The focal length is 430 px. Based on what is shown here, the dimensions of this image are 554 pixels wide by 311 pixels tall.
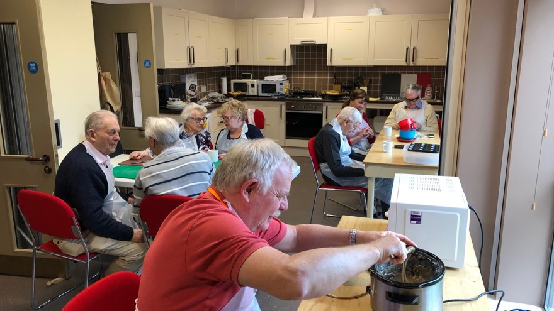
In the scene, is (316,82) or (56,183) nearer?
(56,183)

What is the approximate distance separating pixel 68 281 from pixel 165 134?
4.39 ft

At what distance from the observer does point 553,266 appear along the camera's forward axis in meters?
2.42

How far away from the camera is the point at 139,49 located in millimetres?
4109

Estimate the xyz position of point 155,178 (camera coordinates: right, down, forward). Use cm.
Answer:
(-66, 12, 233)

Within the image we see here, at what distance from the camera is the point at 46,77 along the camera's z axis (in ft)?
8.78

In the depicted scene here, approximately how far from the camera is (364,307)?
1.39 metres

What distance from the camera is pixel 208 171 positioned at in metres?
2.48

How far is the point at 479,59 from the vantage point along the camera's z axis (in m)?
2.32

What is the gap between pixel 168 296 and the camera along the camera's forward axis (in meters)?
1.12

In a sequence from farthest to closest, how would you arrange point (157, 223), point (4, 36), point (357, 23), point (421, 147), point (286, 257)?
point (357, 23) → point (421, 147) → point (4, 36) → point (157, 223) → point (286, 257)

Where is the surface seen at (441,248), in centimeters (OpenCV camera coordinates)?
(60, 34, 158)

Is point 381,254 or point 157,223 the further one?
point 157,223

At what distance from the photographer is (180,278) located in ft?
3.60

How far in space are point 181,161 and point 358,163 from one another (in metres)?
1.98

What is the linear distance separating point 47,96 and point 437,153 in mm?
2684

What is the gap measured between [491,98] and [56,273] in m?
3.02

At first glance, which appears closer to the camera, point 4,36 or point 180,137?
point 4,36

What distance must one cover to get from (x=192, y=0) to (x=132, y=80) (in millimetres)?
2205

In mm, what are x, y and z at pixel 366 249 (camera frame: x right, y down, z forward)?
(243, 256, 1166)

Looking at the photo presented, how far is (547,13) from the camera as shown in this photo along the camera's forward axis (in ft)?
7.02

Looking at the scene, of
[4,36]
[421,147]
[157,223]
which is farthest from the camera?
[421,147]

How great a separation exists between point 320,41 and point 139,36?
10.1 ft
